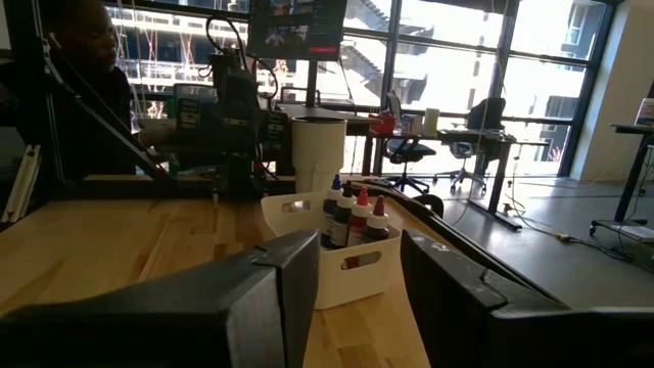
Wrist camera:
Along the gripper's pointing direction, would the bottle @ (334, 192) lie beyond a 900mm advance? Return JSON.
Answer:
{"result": false}
